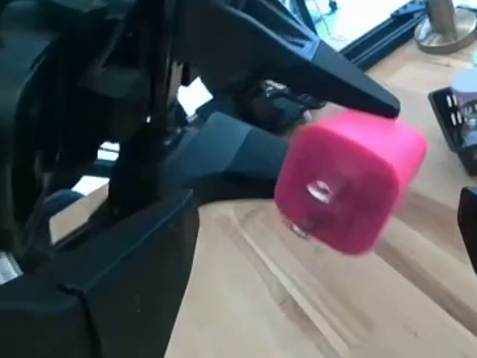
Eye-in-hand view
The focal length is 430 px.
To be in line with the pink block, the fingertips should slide 0.6 cm right.
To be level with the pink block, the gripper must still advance 1.6 cm.
